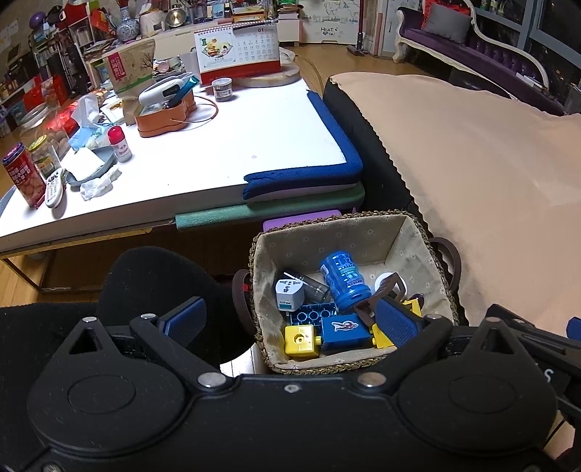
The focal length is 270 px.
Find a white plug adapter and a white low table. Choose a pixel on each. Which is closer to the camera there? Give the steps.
White plug adapter: at (289, 292), depth ≈ 32.9 cm
White low table: at (218, 145), depth ≈ 51.5 cm
Comparison: 32.9 < 51.5
Closer: white plug adapter
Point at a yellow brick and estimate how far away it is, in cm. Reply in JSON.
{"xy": [301, 339], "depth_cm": 30.9}
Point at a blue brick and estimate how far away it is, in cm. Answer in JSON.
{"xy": [344, 329], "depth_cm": 28.9}
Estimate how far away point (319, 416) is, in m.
0.048
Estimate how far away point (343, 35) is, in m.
2.118
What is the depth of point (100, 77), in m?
1.701
